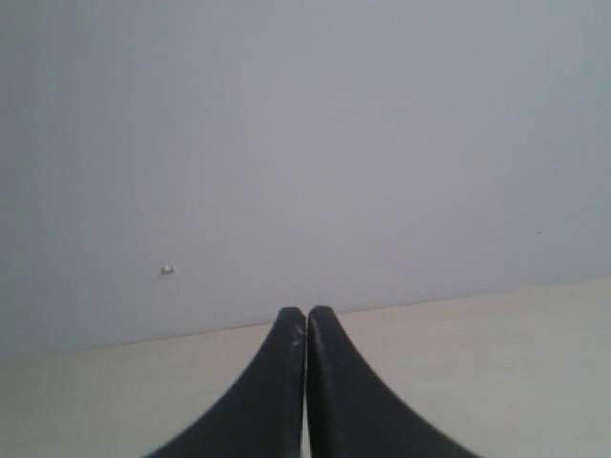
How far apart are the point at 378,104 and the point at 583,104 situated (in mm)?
227

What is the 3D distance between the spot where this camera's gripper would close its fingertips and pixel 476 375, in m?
0.49

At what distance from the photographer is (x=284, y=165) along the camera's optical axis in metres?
0.63

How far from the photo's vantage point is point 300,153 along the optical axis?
0.62 m

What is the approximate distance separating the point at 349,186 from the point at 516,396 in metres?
0.31

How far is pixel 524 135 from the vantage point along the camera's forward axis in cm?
56.1

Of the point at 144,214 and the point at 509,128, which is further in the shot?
the point at 144,214

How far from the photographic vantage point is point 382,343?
2.088 feet

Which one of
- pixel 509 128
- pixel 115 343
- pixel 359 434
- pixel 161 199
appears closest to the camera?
pixel 359 434

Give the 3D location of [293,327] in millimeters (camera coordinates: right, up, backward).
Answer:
(-2, -25, -102)

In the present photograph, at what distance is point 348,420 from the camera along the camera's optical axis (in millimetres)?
71

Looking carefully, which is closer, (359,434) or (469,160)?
(359,434)

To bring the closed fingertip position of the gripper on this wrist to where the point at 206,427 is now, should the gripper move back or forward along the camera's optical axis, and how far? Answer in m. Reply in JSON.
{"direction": "back", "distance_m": 0.052}

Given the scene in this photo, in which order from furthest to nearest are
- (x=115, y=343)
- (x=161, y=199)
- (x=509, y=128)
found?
(x=115, y=343), (x=161, y=199), (x=509, y=128)

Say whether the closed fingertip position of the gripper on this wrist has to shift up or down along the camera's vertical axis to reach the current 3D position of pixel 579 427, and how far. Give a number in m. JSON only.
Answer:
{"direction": "down", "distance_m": 0.171}

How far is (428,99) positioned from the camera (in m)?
0.56

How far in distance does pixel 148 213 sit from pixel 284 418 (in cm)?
68.4

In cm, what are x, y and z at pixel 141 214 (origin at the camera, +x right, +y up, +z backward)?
(-24.7, -0.5, -71.8)

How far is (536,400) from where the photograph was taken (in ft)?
1.59

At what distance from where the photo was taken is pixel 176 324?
80.4 cm

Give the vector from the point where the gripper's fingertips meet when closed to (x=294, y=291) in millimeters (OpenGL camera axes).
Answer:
(-14, -93, -605)

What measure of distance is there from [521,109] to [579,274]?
24.6cm

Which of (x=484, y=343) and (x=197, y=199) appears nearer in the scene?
(x=484, y=343)

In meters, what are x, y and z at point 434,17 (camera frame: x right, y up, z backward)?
(0.144, 0.213, -0.523)

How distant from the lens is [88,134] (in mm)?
670

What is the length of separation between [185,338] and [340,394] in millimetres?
760

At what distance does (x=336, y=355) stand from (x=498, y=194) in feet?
1.85
